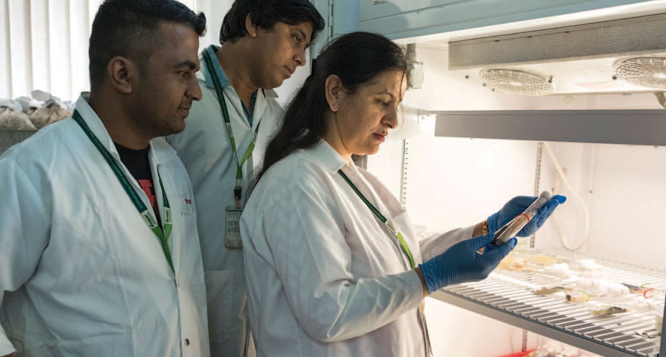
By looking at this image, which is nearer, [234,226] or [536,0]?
[536,0]

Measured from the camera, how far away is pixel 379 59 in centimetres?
134

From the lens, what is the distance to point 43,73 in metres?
2.97

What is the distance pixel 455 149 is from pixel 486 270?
3.23ft

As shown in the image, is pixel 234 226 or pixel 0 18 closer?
pixel 234 226

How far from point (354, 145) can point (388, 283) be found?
402 millimetres

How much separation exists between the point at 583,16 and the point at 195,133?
1091 millimetres

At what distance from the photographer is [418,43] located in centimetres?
185

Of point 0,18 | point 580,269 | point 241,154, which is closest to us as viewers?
point 241,154

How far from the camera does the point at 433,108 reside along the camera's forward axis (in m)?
2.01

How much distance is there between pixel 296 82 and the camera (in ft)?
6.93

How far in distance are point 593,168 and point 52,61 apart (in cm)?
285

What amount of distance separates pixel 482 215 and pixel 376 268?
3.84ft

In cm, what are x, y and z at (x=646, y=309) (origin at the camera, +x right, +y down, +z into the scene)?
(96, 40, 163)

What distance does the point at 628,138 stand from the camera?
1225 millimetres

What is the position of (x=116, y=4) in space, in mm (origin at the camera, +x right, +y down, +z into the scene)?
(-499, -401, 1224)

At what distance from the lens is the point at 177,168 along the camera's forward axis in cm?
144

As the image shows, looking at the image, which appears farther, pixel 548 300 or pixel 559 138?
pixel 548 300

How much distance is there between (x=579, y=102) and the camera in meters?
2.33

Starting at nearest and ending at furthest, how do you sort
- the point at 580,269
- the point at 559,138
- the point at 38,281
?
the point at 38,281 < the point at 559,138 < the point at 580,269

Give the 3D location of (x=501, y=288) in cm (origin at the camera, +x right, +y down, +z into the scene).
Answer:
(58, 38, 183)

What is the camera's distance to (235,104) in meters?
1.69

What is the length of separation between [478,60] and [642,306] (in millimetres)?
910
